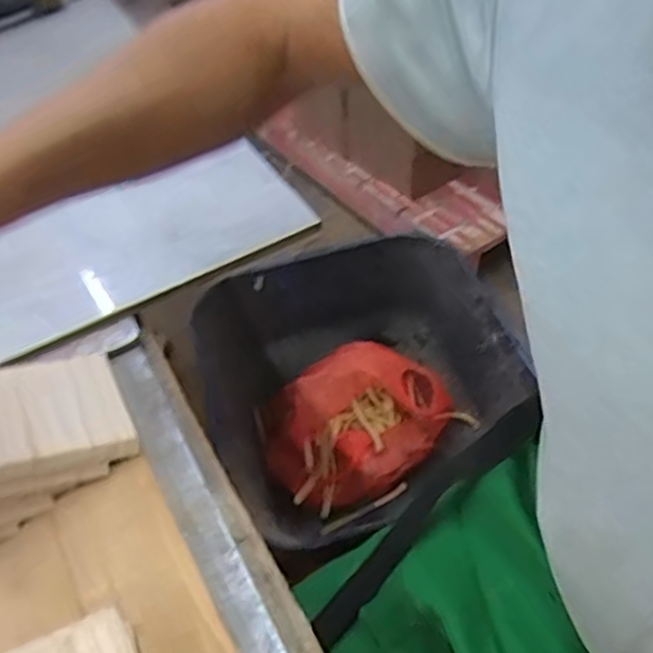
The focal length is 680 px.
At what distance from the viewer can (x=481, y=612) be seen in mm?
417

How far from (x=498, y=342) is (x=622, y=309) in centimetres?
98.3

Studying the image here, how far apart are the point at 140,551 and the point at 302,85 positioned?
288mm

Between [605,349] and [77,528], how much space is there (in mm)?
316

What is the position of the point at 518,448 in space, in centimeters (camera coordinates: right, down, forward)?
(13.1, 8.3, 46.6)

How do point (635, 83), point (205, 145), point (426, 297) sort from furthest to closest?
point (426, 297), point (205, 145), point (635, 83)

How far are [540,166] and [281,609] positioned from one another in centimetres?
27.5

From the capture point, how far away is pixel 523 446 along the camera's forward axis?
46.4 centimetres

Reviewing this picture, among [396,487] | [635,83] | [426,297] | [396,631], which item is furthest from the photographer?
[426,297]

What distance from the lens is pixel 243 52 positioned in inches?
14.66

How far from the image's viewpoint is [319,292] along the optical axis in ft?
4.454

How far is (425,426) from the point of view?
119.9 centimetres

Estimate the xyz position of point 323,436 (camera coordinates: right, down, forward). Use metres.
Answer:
(-0.005, 0.187, 1.165)

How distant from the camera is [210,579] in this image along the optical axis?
387mm

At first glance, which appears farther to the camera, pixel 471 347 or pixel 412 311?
pixel 412 311

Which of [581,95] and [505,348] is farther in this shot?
[505,348]

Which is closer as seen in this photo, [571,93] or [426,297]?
[571,93]

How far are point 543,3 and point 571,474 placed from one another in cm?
17.7

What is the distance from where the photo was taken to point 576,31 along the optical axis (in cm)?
23.1

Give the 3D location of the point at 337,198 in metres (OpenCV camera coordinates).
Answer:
(0.027, -0.315, 1.686)

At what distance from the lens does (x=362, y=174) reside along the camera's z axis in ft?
5.507

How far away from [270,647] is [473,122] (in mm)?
284

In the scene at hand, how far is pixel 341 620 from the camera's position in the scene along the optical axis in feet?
1.571
